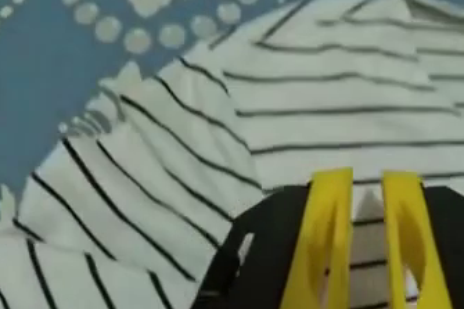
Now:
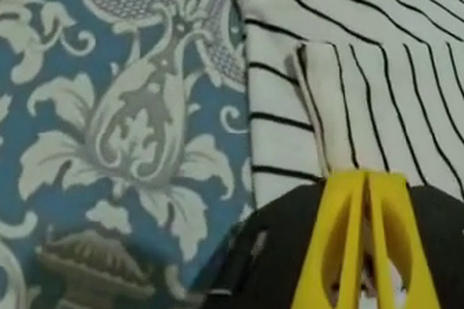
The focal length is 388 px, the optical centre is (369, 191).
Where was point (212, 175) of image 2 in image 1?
out of view
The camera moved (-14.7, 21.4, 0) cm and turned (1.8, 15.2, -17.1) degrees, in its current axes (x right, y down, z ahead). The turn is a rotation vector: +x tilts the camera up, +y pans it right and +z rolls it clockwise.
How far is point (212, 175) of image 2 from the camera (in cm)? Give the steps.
Same point in image 1: out of view, so can't triangulate
Depth ≈ 20.3 cm
